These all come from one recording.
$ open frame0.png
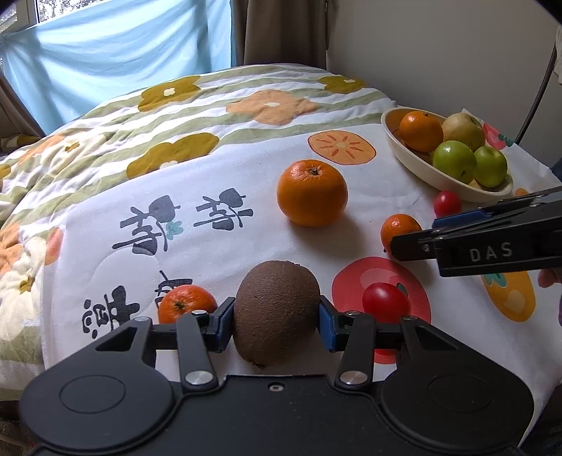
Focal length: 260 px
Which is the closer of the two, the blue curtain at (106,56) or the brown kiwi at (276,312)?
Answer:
the brown kiwi
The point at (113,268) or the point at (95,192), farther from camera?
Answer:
the point at (95,192)
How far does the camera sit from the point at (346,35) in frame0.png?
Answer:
101.3 cm
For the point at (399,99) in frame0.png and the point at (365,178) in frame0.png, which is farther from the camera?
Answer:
the point at (399,99) in frame0.png
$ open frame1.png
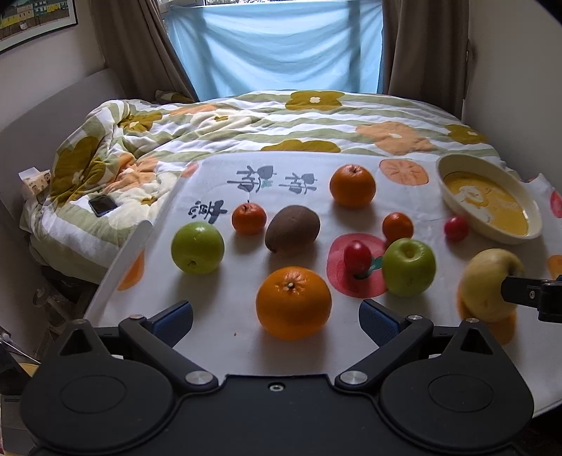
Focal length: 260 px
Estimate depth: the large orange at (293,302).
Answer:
18.8 cm
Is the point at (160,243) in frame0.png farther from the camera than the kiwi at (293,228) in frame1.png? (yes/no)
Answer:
no
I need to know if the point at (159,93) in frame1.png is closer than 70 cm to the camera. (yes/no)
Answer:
no
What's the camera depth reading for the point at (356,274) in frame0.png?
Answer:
19.2 cm
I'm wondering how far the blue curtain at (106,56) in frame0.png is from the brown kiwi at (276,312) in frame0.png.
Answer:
153.8 cm
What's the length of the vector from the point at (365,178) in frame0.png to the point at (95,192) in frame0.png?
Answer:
63.8 cm
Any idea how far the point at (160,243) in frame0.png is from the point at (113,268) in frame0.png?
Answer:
4.9 cm
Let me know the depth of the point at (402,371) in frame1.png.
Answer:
6.0 cm
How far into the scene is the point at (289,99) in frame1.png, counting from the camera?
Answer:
113.4 cm
